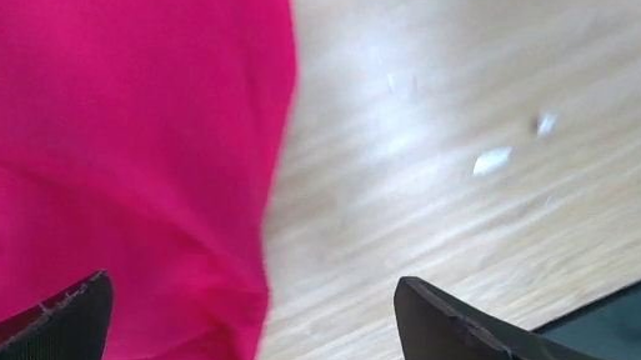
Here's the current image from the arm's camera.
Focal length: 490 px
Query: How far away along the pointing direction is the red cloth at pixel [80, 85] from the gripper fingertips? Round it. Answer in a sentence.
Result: The red cloth at pixel [80, 85] lies ahead of the gripper tips, along the gripper axis, by 8 cm.
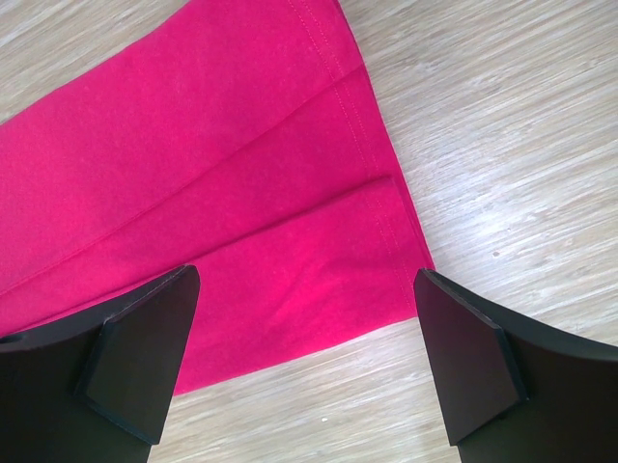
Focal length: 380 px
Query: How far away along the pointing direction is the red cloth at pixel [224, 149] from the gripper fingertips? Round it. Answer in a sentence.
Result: The red cloth at pixel [224, 149] lies ahead of the gripper tips, along the gripper axis, by 13 cm.
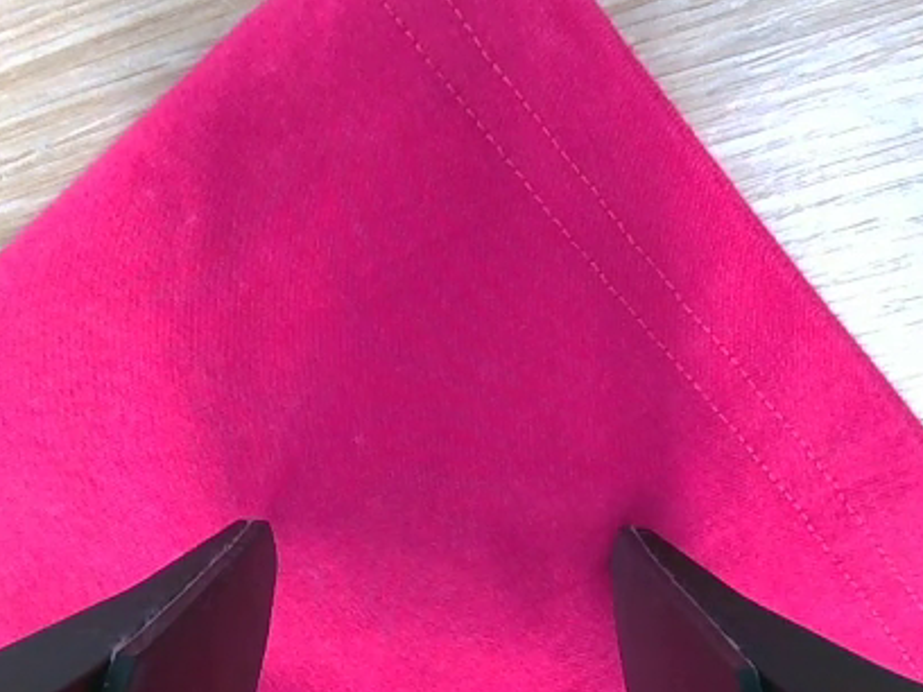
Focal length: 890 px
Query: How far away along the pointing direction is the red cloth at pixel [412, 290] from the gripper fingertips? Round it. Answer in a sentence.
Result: The red cloth at pixel [412, 290] lies ahead of the gripper tips, along the gripper axis, by 2 cm.
